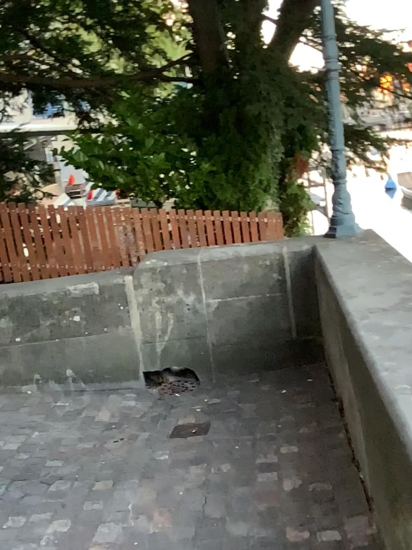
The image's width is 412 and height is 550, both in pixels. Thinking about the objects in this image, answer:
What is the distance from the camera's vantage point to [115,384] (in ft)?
16.3

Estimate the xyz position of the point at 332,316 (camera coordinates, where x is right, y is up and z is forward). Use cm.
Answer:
(61, -20, 366)

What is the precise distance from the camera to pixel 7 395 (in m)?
4.91

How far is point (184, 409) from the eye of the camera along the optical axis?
4386mm

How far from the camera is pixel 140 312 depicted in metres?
4.97

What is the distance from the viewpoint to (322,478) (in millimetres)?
3254

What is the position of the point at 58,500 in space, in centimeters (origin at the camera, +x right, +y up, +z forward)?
(-64, -97, 334)

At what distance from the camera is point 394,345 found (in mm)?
2449

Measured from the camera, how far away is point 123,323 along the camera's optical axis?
4.99 metres

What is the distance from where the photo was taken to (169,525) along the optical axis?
9.80 feet

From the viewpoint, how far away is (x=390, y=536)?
7.65 feet
